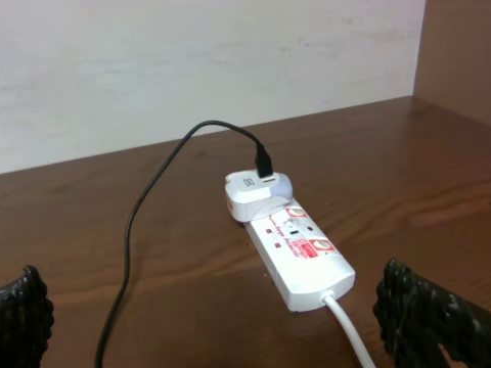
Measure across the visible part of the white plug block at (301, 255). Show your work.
Real span ~ 6.4 cm
Opposite edges: (269, 272), (330, 240)
Apparent span = sqrt((330 - 269)**2 + (272 - 240)**2) = 69 px
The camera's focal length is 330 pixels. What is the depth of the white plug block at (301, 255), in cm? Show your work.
Depth = focal length * real span / apparent span = 330 * 6.4 / 69 = 30.6 cm
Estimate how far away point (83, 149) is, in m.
0.600
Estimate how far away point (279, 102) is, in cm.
63.2
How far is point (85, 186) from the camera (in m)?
0.515
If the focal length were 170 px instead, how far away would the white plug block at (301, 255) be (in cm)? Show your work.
Depth = focal length * real span / apparent span = 170 * 6.4 / 69 = 15.8 cm
